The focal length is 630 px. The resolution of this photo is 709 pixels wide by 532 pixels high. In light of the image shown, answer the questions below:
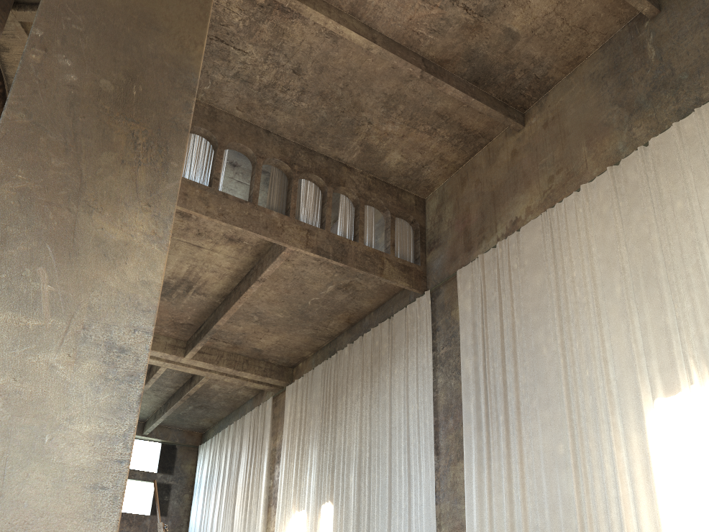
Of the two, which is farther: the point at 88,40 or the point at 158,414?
the point at 158,414

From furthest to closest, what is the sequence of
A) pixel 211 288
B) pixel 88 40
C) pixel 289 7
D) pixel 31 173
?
1. pixel 211 288
2. pixel 289 7
3. pixel 88 40
4. pixel 31 173

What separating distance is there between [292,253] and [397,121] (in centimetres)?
373

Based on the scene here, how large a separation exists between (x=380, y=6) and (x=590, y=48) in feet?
13.4

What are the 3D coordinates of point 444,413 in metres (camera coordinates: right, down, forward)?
(1.91, 3.10, 13.02)

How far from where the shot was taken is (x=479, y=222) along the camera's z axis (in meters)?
14.2

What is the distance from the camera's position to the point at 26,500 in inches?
120

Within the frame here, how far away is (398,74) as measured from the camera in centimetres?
1329

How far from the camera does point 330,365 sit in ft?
59.0

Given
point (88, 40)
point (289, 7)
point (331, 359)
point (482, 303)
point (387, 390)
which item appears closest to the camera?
point (88, 40)

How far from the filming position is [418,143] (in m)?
14.9

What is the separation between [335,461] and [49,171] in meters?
13.5

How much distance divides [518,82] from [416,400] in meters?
6.90

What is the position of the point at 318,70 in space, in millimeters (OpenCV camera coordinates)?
(-722, -3847, 13288)

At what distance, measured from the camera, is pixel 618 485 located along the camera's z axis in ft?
28.6

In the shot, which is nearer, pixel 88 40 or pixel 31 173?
pixel 31 173

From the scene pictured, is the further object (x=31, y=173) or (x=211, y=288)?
(x=211, y=288)

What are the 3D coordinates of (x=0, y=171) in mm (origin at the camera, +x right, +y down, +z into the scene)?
(-2055, -540, 3793)

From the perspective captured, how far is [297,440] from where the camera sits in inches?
723

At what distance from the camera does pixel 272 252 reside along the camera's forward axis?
14.5m

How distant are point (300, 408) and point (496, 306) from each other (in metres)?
8.59

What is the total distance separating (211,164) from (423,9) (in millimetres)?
5229

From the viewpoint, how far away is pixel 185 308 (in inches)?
683
